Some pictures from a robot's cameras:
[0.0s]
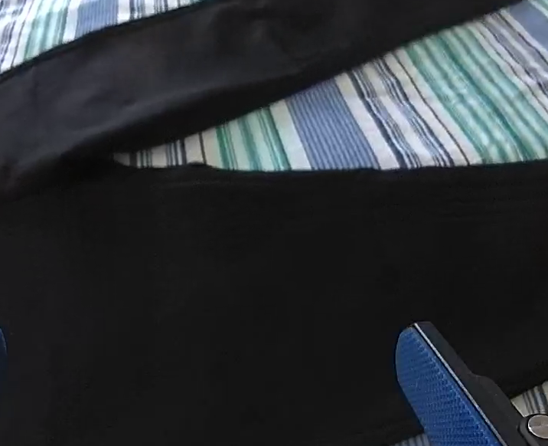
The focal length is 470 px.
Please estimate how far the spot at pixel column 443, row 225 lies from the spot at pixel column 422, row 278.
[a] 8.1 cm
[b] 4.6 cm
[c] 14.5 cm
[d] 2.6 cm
b
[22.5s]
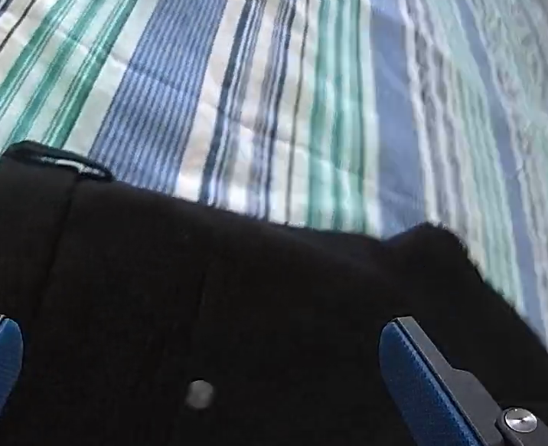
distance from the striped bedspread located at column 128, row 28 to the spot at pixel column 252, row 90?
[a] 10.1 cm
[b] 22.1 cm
a
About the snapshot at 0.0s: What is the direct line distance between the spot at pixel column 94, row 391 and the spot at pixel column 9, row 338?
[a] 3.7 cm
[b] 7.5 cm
b
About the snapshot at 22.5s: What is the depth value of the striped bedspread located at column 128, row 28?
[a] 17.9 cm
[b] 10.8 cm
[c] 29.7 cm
c
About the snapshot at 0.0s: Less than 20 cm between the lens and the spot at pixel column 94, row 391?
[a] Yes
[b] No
b
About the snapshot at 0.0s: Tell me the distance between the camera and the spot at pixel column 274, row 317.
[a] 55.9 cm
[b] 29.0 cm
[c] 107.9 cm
b
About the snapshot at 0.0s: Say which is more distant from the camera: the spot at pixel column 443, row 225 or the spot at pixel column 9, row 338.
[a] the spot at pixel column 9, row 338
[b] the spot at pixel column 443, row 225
b
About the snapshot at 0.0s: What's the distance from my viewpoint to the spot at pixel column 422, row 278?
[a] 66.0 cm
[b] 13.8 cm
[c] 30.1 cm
c
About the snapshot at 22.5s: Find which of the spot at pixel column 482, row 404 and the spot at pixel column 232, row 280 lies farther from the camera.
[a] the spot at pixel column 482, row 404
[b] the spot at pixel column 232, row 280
b
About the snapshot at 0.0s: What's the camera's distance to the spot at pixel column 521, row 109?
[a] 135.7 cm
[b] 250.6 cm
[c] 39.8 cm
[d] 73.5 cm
c
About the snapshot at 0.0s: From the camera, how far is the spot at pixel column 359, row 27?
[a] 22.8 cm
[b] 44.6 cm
b
